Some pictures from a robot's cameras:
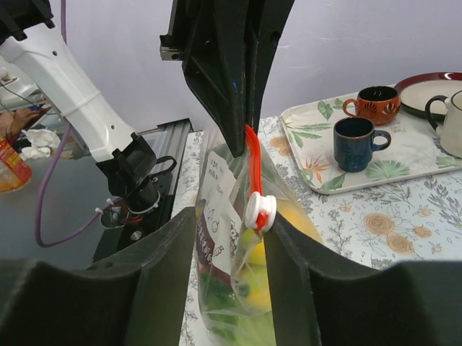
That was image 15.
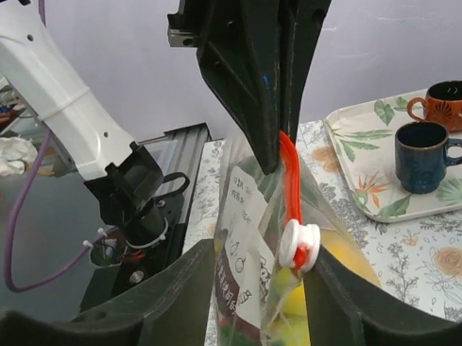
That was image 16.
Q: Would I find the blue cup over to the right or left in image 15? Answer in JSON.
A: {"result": "right"}
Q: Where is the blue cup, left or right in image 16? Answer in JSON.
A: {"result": "right"}
